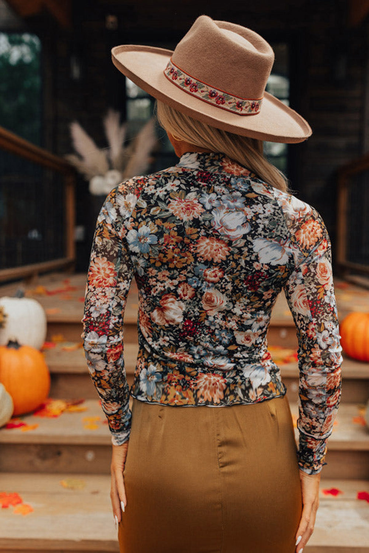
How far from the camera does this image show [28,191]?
4605 mm

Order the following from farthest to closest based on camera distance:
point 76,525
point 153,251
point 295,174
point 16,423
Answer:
point 295,174 > point 16,423 > point 76,525 > point 153,251

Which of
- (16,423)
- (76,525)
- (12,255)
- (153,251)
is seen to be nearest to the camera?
(153,251)

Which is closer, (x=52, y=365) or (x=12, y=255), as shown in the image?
(x=52, y=365)

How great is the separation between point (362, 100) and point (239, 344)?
195 inches

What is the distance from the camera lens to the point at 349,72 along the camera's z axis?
500 centimetres

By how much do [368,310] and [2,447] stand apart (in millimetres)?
2183

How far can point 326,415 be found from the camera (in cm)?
91

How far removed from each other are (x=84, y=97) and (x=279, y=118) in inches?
186

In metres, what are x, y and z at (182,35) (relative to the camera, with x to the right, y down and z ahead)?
(-0.03, -2.74, 5.30)

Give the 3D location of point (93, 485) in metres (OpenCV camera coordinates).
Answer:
(-0.39, 0.90, 2.01)

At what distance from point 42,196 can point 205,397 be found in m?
4.34

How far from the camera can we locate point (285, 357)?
8.29 feet

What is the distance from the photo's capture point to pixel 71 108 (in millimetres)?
5168

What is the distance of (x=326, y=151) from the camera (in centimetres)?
512

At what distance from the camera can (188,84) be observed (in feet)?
2.74

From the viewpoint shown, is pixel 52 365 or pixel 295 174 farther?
pixel 295 174

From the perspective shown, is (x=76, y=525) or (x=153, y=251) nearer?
(x=153, y=251)

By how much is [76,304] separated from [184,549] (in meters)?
2.44

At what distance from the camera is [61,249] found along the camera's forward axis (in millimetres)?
5277

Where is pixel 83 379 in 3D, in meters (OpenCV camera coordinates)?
(-0.53, 0.54, 2.44)

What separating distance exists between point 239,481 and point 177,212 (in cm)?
49

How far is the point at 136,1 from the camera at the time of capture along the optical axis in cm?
506
